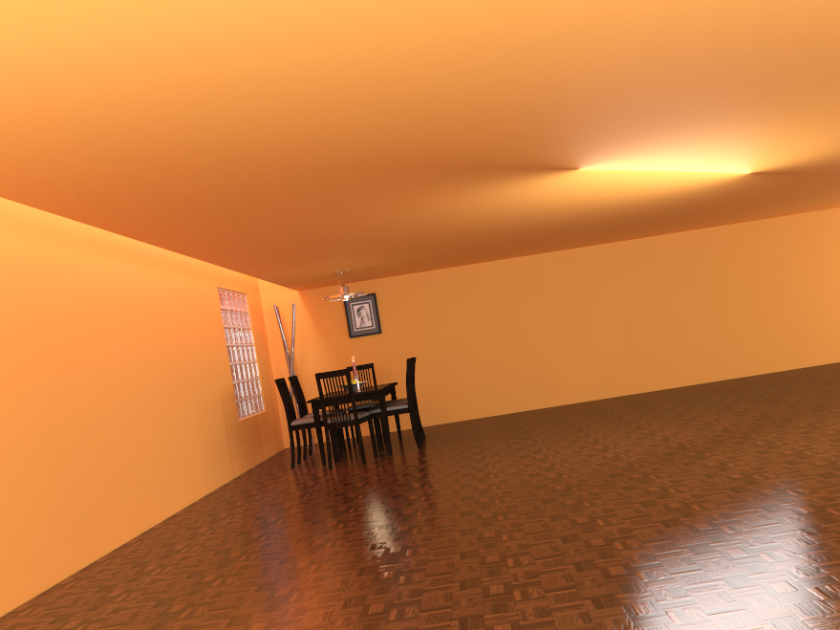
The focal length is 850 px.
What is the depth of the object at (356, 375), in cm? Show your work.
Opposite edges: (352, 355), (358, 391)
True size: about 32.2 cm
Apparent size = sqrt((358 - 352)^2 + (391 - 355)^2) = 36 px
Distance = focal length * true size / apparent size = 850 * 32.2 / 36 = 760.3 cm
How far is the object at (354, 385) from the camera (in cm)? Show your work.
Opposite edges: (335, 378), (374, 382)
True size: about 36.3 cm
Apparent size = sqrt((374 - 335)^2 + (382 - 378)^2) = 39 px
Distance = focal length * true size / apparent size = 850 * 36.3 / 39 = 791.2 cm
